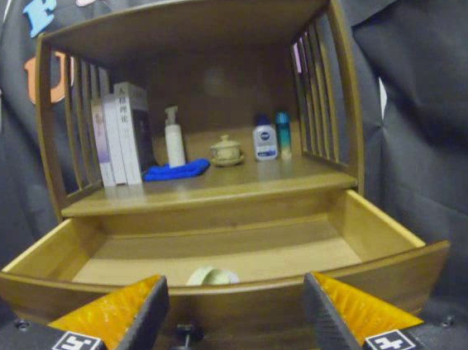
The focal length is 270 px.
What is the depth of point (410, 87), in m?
0.710
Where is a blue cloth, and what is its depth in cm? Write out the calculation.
Position in the image: (192, 168)
Endpoints: (144, 176), (209, 165)
Apparent size = sqrt((209 - 144)^2 + (176 - 165)^2) = 66 px
Physical size ≈ 16.0 cm
Depth = focal length * physical size / apparent size = 270 * 16.0 / 66 = 65.5 cm
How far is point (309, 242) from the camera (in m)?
0.430
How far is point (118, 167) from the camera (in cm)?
59.1
